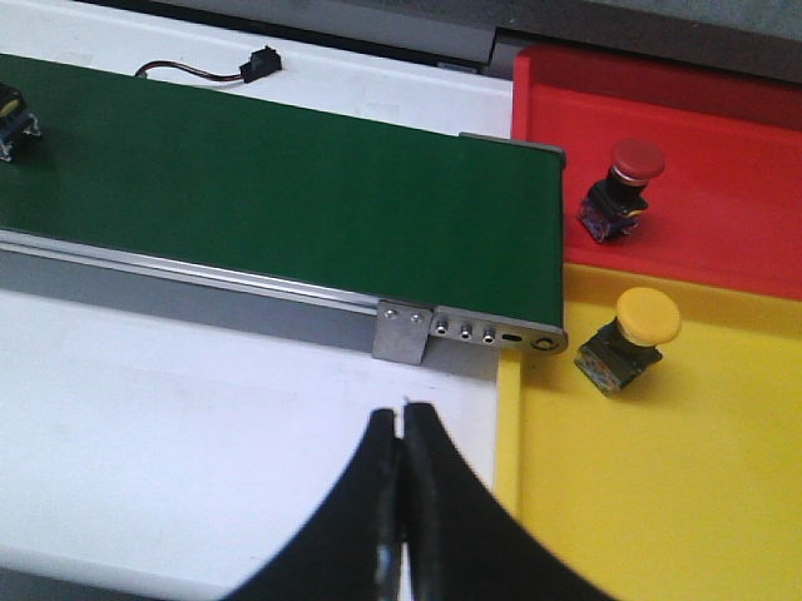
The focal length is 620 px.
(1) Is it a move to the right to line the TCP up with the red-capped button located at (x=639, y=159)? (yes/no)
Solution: Yes
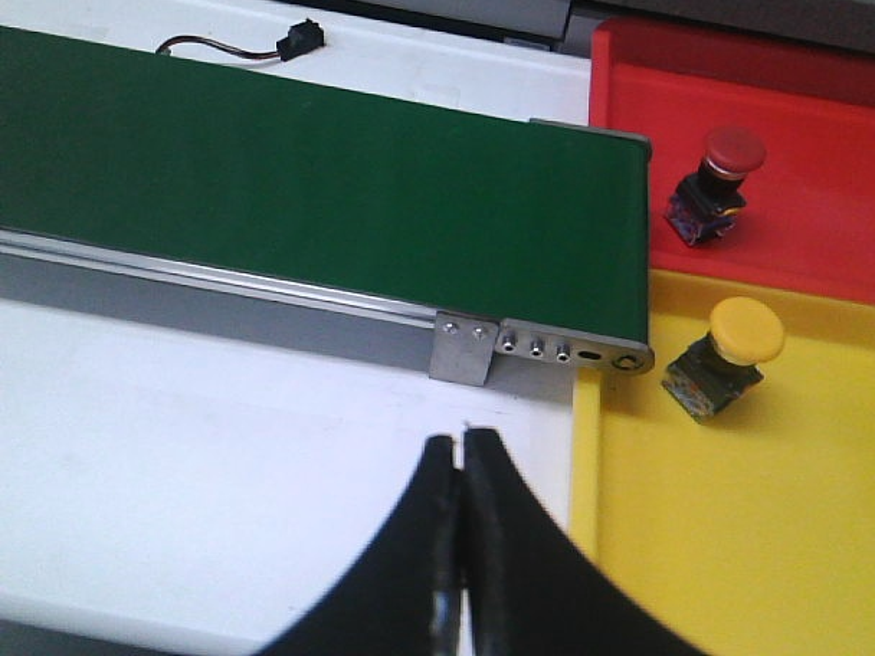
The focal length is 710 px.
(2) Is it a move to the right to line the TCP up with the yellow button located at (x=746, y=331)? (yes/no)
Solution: Yes
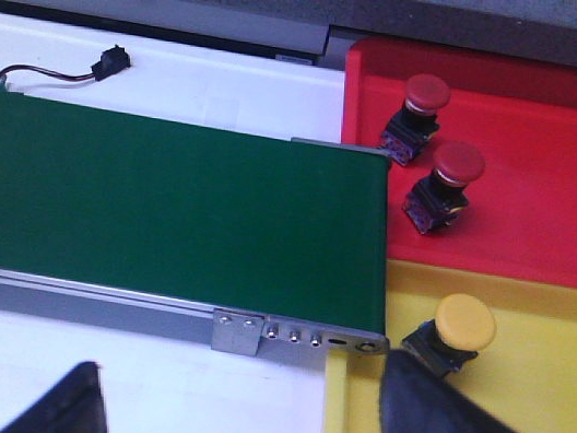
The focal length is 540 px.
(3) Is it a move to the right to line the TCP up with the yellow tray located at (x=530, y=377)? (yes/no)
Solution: Yes
